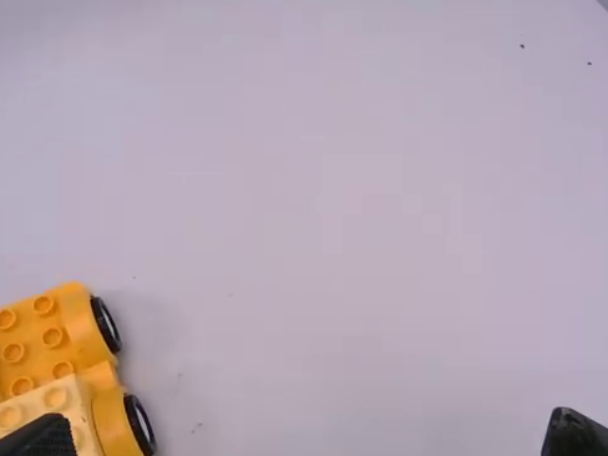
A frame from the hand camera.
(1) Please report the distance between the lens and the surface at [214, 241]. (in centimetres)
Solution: Maybe 25 centimetres.
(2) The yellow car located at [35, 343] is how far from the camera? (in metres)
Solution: Maybe 0.20 metres.
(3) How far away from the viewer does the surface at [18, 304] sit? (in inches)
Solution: Maybe 8 inches.
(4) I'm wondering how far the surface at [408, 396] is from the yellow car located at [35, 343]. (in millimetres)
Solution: approx 164 millimetres
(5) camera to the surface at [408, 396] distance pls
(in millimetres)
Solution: Approximately 221 millimetres.
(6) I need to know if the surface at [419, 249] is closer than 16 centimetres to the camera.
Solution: no
